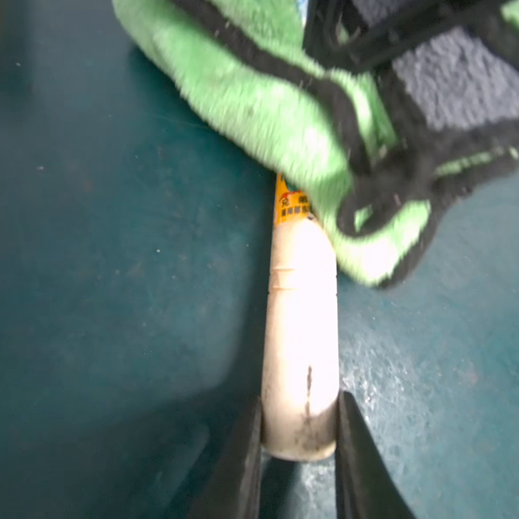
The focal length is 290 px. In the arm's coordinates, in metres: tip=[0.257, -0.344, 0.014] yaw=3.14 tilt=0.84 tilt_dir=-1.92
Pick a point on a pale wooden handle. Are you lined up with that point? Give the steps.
Pale wooden handle: at (302, 323)
Spot straight below the gripper: (297, 416)
Gap right in the picture ≈ -0.005 m
Gap up in the picture ≈ 0.027 m
Picture right, in the arm's axes = (cos(yaw), sin(yaw)) = (cos(3.14), sin(3.14)) = (-1.000, 0.002)
Picture up, in the arm's axes = (-sin(yaw), cos(yaw)) = (-0.002, -1.000)
Move = gap right × picture right + gap up × picture up = -0.005 × (-1.000, 0.002) + 0.027 × (-0.002, -1.000) = (0.005, -0.027) m
Goal = tip + move = (0.257, -0.344) + (0.005, -0.027) = (0.262, -0.371) m
Length of the move = √(0.005² + (-0.027)²) = 0.027 m
Lined up (within 0.02 m)? 0.027 ≥ 0.02, so no
